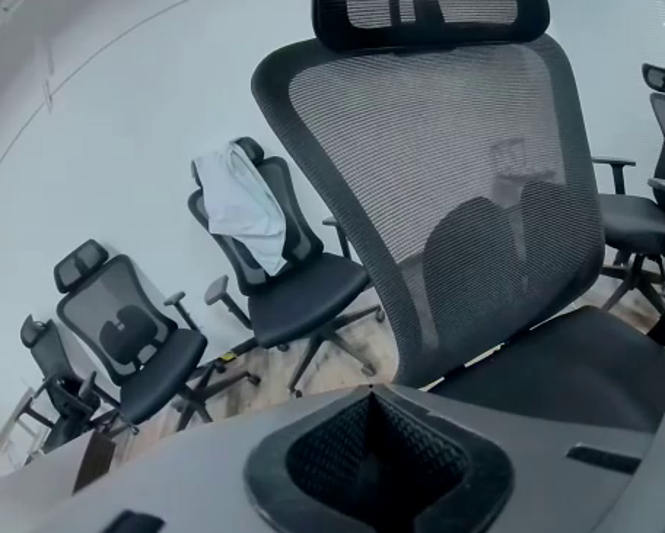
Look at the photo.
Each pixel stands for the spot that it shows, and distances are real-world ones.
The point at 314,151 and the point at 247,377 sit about 135.6 cm from each other.
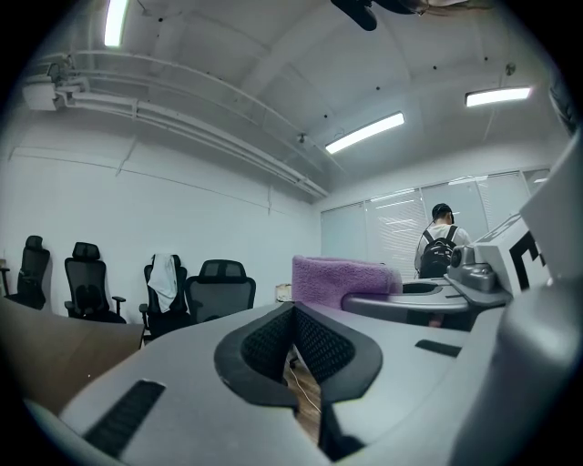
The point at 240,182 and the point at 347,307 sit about 251.7 cm from each other.
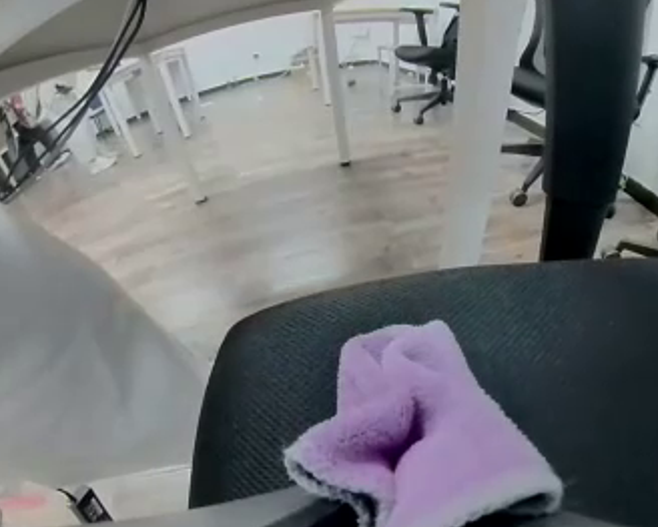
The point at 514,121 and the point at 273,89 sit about 278.0 cm from each other.
